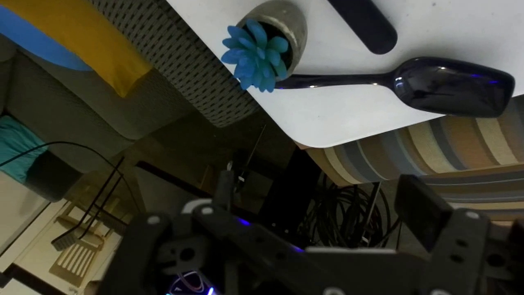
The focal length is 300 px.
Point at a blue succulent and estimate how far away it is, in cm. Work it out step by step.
Position in the image: (251, 53)
Edge pixels: (252, 84), (258, 22)
Span in pixels = sqrt((258 - 252)^2 + (84 - 22)^2) = 62 px
Real span: about 5.0 cm
Distance = focal length * real span / span in pixels = 300 * 5.0 / 62 = 24.2 cm
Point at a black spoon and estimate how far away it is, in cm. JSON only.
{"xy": [444, 86], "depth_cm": 24.1}
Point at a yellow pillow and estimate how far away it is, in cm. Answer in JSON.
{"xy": [70, 21], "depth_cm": 54.6}
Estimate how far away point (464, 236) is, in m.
0.095
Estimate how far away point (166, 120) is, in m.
1.006
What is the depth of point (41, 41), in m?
0.701
